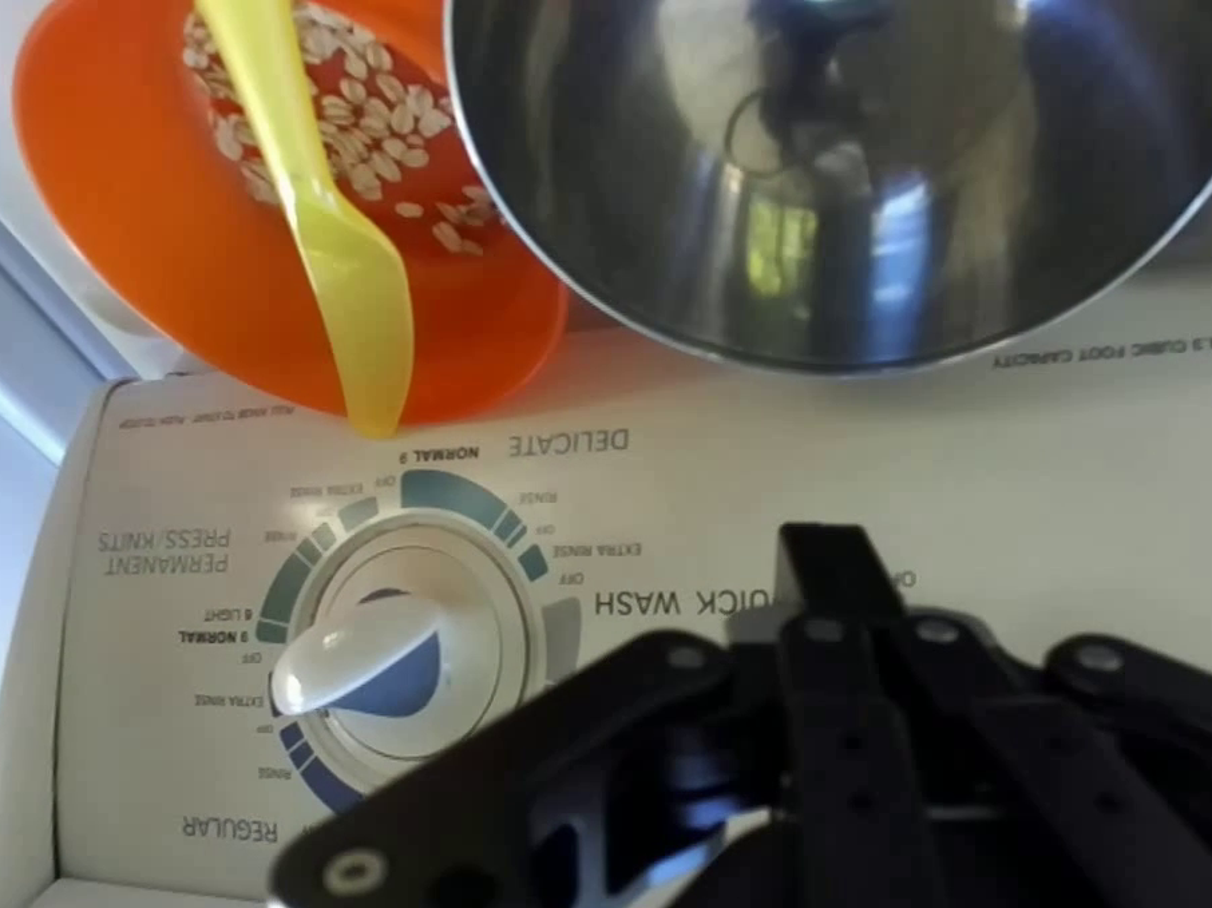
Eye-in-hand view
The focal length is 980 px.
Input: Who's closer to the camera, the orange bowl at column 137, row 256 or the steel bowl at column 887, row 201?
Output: The closer one is the steel bowl.
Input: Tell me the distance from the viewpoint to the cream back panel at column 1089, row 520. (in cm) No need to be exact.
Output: It's 20cm away.
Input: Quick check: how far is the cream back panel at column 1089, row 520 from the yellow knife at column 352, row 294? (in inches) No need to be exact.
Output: Straight line: 6in.
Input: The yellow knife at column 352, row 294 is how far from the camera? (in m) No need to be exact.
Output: About 0.22m.
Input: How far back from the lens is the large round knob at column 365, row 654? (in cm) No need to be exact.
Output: 22cm.
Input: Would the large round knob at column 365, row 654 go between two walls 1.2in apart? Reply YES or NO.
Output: YES
